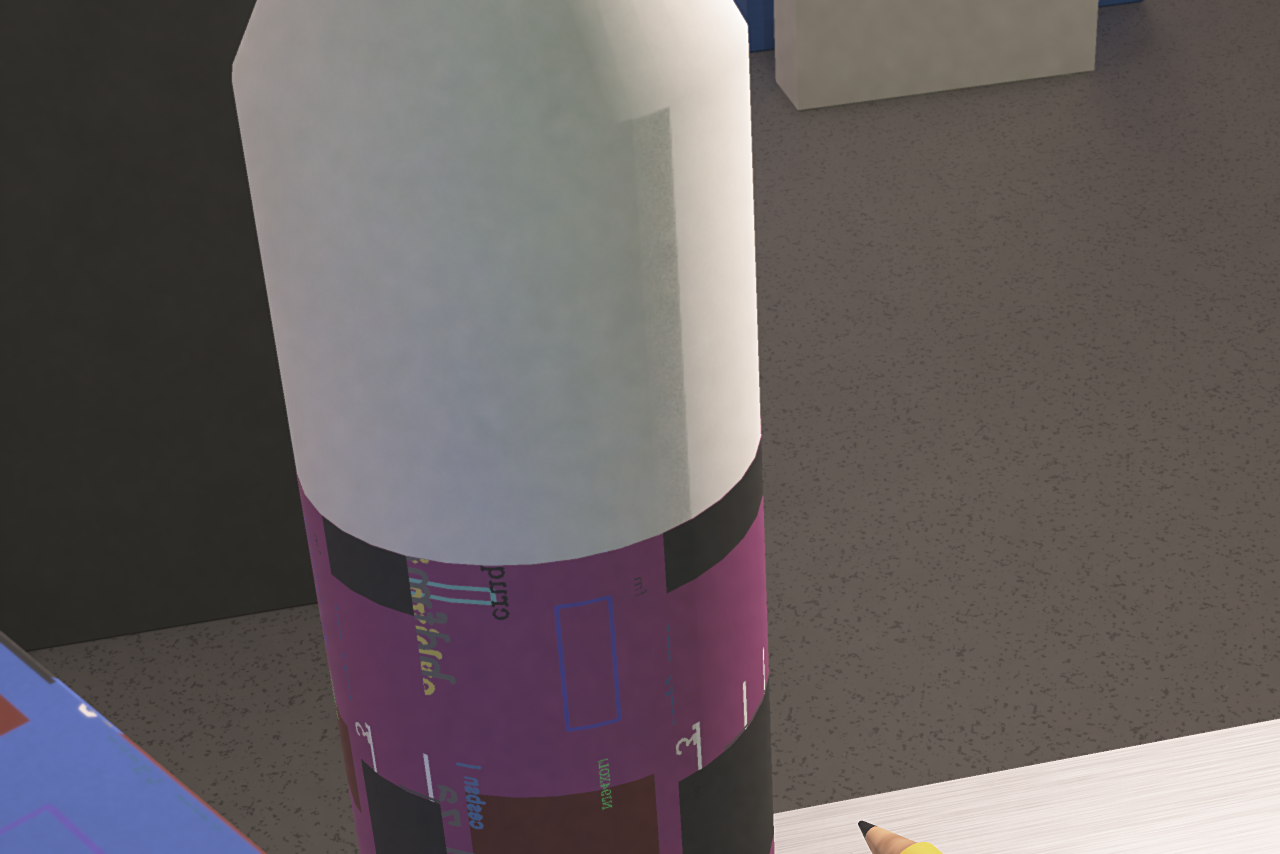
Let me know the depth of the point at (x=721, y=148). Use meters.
From the lens, the point at (x=721, y=148) is about 0.340 metres away.
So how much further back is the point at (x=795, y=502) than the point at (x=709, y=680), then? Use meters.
The additional distance from the camera to the point at (x=795, y=502), beyond the point at (x=709, y=680), is 1.452 metres.
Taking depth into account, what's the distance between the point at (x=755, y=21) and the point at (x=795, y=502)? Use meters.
A string stretched from the point at (x=755, y=21) to the point at (x=795, y=502) would measure 1.128 metres.
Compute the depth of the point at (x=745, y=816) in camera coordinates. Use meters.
The point at (x=745, y=816) appears at a camera distance of 0.412 metres.
